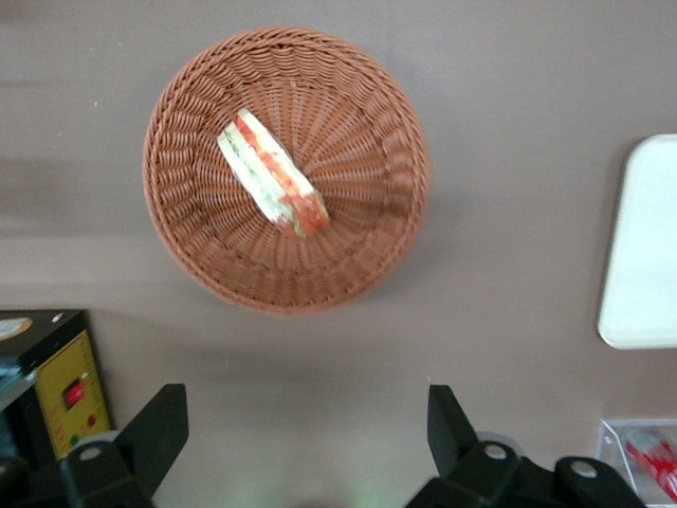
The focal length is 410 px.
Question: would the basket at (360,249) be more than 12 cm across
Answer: yes

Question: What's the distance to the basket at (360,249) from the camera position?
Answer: about 47.9 cm

